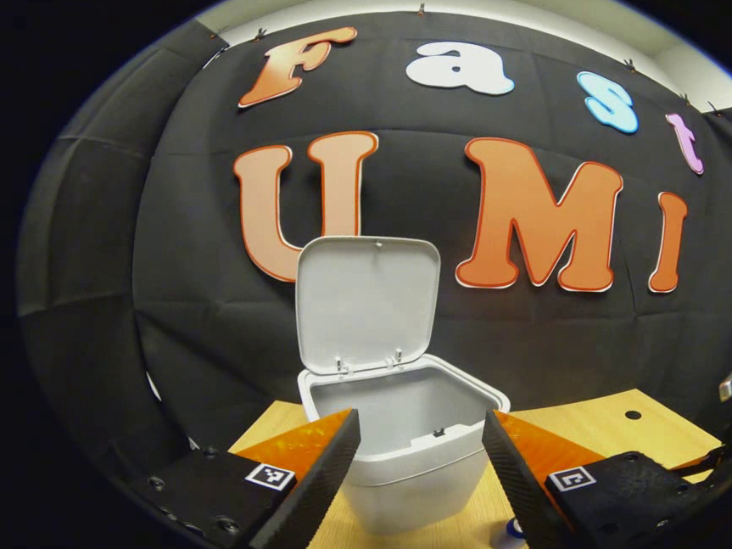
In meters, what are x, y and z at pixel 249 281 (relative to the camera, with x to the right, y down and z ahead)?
(-0.284, 0.014, 0.620)

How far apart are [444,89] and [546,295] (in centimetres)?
56.5

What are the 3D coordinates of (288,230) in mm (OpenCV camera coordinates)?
(-168, -107, 565)

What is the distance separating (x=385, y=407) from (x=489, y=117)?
2.262 ft

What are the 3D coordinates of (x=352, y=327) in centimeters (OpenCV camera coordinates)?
(-2.2, 8.9, 40.3)

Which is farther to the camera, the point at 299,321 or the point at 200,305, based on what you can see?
the point at 200,305

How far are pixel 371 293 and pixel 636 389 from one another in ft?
3.307

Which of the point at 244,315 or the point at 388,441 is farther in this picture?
the point at 244,315

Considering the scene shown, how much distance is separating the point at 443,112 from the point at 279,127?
0.365 meters

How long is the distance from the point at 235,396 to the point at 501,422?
846 millimetres

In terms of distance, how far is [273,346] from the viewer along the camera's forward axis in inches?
25.74

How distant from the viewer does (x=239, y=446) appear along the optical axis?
50.6 centimetres

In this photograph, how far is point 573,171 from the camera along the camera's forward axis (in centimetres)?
41.5

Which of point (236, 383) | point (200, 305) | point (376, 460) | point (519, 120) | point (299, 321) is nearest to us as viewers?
point (376, 460)

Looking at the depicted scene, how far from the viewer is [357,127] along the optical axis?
1.628 ft

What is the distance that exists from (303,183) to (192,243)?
334mm

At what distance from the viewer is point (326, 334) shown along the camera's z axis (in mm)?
390

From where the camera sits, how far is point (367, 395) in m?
0.423

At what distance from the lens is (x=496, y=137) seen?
44.1 cm

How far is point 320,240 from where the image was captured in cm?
35.4

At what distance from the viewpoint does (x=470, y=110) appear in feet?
1.458

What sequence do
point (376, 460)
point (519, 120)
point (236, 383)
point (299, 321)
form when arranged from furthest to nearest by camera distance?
point (236, 383) → point (519, 120) → point (299, 321) → point (376, 460)

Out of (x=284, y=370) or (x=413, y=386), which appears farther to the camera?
(x=284, y=370)
